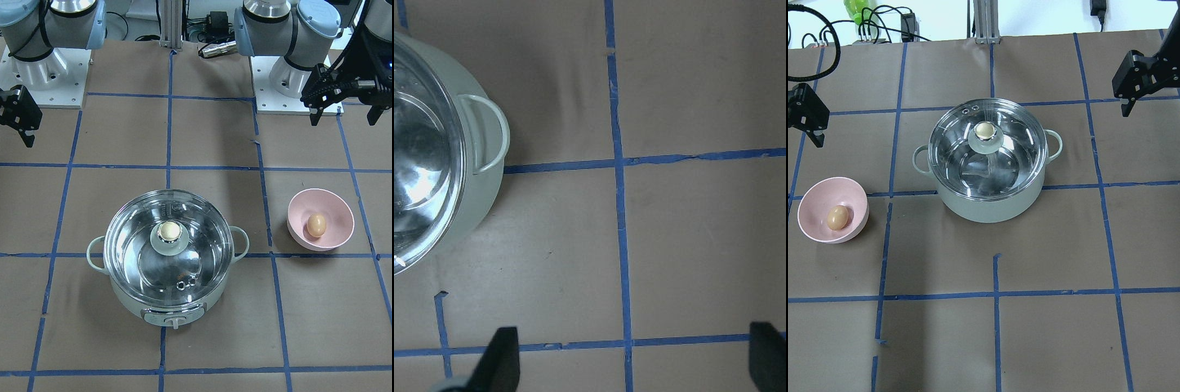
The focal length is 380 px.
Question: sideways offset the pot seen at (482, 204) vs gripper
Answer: left by 141 mm

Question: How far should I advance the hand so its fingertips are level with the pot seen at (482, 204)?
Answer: 248 mm

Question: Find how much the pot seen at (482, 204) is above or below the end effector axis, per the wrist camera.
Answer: up by 21 mm

